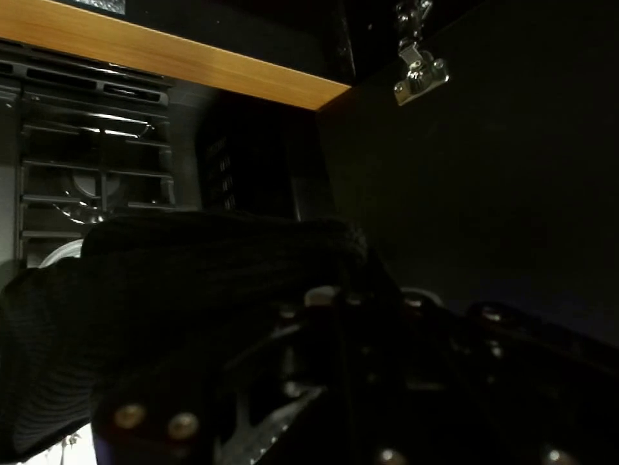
distance camera to pixel [111, 151] ... 0.820 metres
pixel [546, 185] vs pixel [409, 126] closest ... pixel [546, 185]
pixel [405, 87] to pixel [463, 28] dist ... 0.068 metres
range to pixel [463, 28] ... 0.408 metres
farther of pixel [405, 87] and pixel [22, 198] ... pixel [22, 198]
pixel [291, 77] z distance from camera ... 0.459 metres
